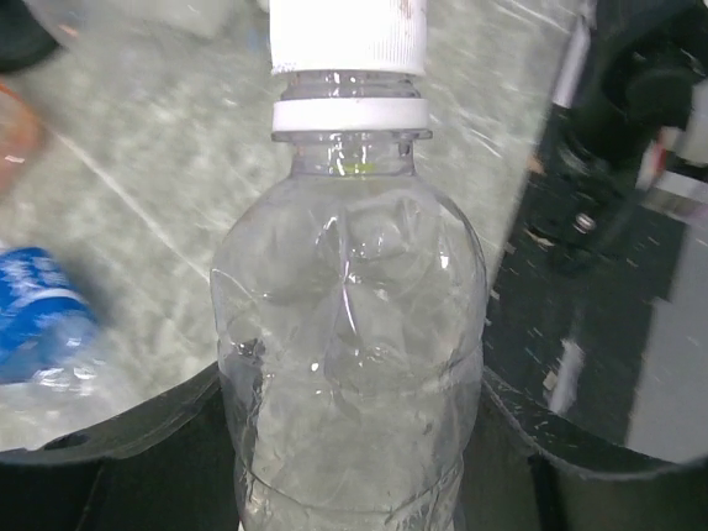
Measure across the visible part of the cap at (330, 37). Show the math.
True size ~ 2.8 cm
Edges: (270, 37), (426, 37)
Size in the image = 426 - 270 = 156 px
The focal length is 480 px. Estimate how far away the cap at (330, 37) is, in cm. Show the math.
Distance = focal length * true size / size in the image = 480 * 2.8 / 156 = 8.6 cm
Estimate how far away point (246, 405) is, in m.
0.095
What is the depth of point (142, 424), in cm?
8.5
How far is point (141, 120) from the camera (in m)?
0.394
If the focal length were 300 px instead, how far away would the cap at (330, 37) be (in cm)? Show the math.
Distance = focal length * true size / size in the image = 300 * 2.8 / 156 = 5.4 cm
